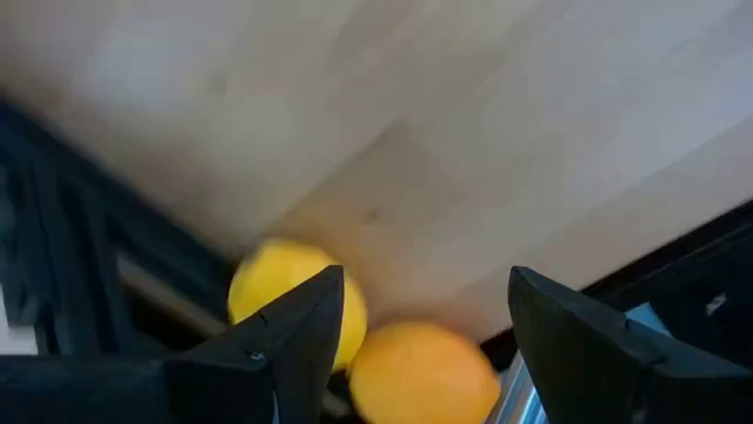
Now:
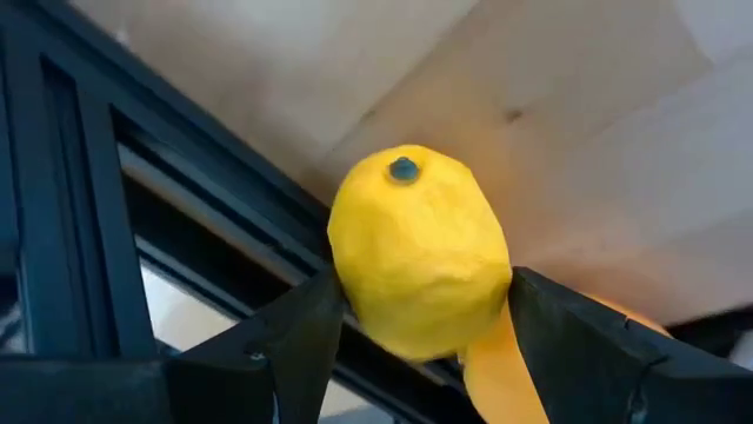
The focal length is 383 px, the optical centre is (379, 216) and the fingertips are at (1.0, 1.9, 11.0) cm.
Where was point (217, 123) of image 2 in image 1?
[176, 218]
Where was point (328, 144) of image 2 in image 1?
[254, 228]
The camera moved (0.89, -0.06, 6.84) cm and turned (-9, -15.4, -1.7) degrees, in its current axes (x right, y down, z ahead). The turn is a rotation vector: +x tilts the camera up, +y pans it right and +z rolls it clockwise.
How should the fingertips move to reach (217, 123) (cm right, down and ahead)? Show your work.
Match in image 1: (176, 218)
Lens distortion: small
Without the rotation = (176, 218) rotated by (9, 15.4, 1.7) degrees = (293, 156)
Disparity in x = 293 - 217 = 76 px
Pixels from centre = 293 - 379 = -86 px
Depth = (focal length · move right - pixels from centre · move ahead) / disparity = (383 · 0.89 - (-86) · 6.84) / 76 = (340.87 - (-588.24)) / 76 = 929.11 / 76 = 12.2 cm
Right of the camera = (x - centre x) · depth / focal length = (217 - 379) · 12.2 / 383 = -5.2 cm
Down from the camera = (y - centre y) · depth / focal length = (123 - 216) · 12.2 / 383 = -3.0 cm
From the fingertips = (right, down, depth) - fingertips = (-5.2, -3.0, 12.2) - (1.0, 1.9, 11.0) = (-6.2, -4.9, 1.2) cm
If I closed now, would that point be between the fingertips? no
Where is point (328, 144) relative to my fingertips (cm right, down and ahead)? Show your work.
Match in image 1: (254, 228)
Lens distortion: small
Without the rotation = (254, 228) rotated by (9, 15.4, 1.7) degrees = (361, 166)
Disparity in x = 361 - 328 = 33 px
Pixels from centre = 361 - 379 = -18 px
Depth = (focal length · move right - pixels from centre · move ahead) / disparity = (383 · 0.89 - (-18) · 6.84) / 33 = (340.87 - (-123.12)) / 33 = 463.99 / 33 = 14.1 cm
Right of the camera = (x - centre x) · depth / focal length = (328 - 379) · 14.1 / 383 = -1.9 cm
Down from the camera = (y - centre y) · depth / focal length = (144 - 216) · 14.1 / 383 = -2.7 cm
From the fingertips = (right, down, depth) - fingertips = (-1.9, -2.7, 14.1) - (1.0, 1.9, 11.0) = (-2.9, -4.6, 3.1) cm
If I closed now, would that point be between the fingertips? no
